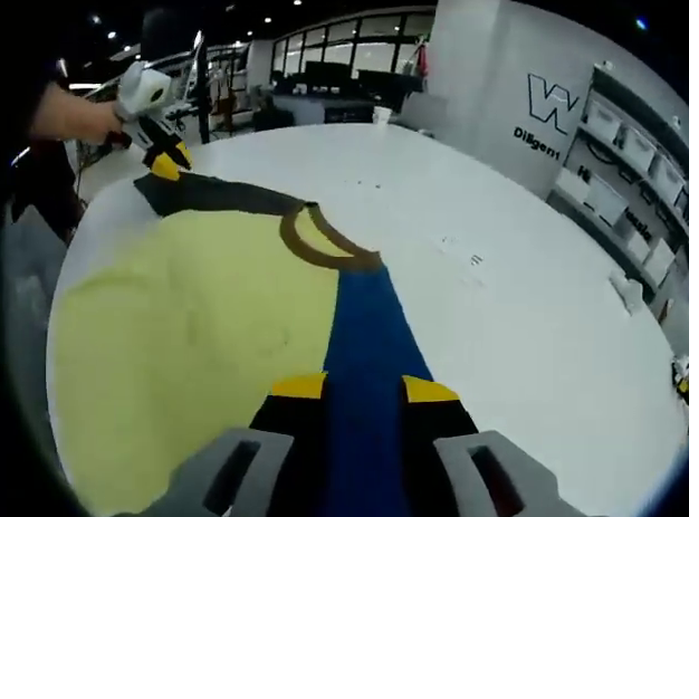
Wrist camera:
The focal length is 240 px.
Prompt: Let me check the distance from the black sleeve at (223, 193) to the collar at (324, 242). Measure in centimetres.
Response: Roughly 20.1 cm.

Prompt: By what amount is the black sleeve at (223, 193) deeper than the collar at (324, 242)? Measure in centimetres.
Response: Roughly 6.8 cm.

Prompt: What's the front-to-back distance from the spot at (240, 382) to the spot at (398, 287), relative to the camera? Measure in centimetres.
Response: Roughly 8.7 cm.

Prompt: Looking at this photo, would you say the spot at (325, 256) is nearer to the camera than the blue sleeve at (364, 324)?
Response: Nope.

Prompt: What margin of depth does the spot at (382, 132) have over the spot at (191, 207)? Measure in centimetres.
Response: Roughly 46.3 cm.

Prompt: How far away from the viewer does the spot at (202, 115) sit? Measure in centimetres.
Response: Roughly 66.4 cm.

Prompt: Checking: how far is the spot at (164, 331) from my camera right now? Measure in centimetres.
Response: Roughly 15.9 cm.

